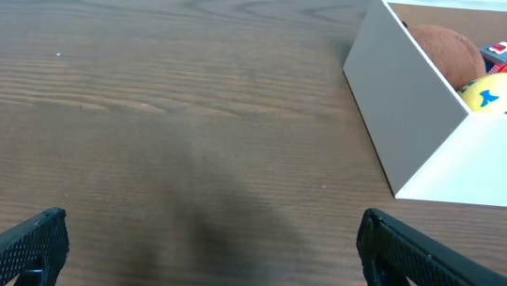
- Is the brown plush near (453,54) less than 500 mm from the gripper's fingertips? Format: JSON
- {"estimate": true}
